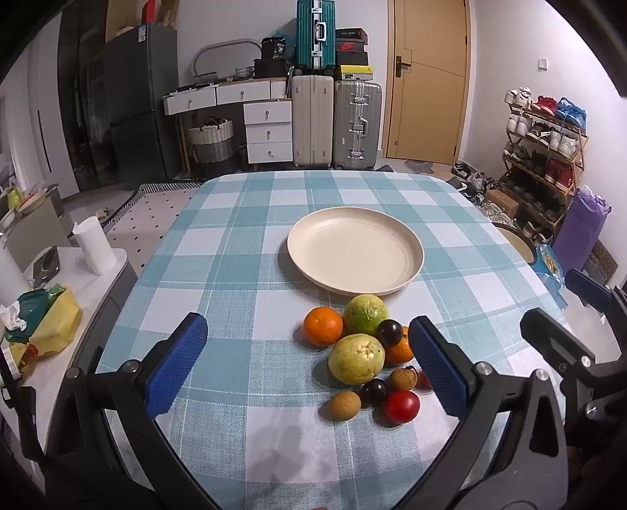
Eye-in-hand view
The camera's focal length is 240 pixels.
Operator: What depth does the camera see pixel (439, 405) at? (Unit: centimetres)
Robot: 19 centimeters
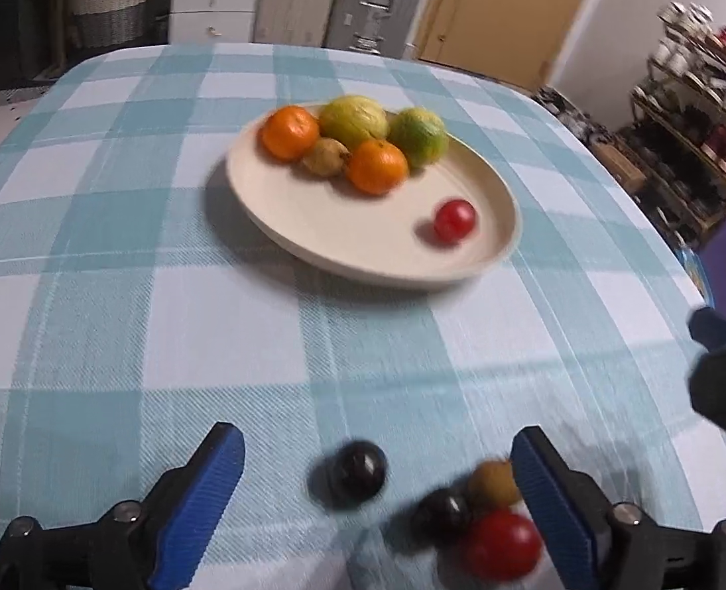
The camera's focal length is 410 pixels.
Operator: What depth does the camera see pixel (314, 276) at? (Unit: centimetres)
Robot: 24 centimeters
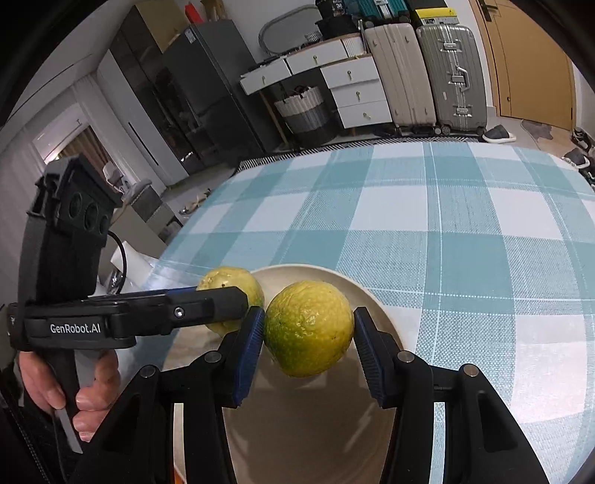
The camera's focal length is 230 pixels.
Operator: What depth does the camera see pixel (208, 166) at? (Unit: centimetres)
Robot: 233 centimeters
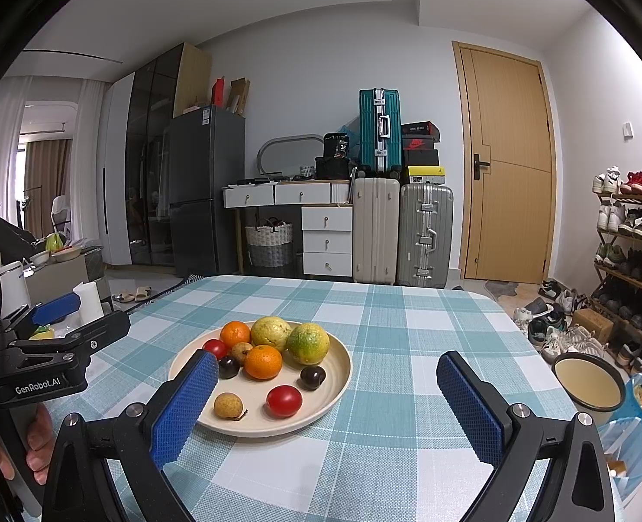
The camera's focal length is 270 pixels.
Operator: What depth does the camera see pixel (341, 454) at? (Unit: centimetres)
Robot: 18 centimeters
